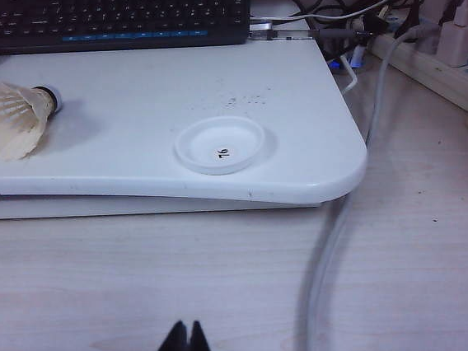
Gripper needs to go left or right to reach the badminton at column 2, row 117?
Left.

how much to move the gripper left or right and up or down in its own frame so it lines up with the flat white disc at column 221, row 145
Right: 0.001 m / down: 0.045 m.

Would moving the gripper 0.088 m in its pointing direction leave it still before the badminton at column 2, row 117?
Yes.

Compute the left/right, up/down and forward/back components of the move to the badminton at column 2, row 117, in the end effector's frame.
Left: 0.170 m / down: 0.030 m / forward: 0.212 m.

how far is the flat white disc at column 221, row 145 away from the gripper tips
Approximately 0.202 m.

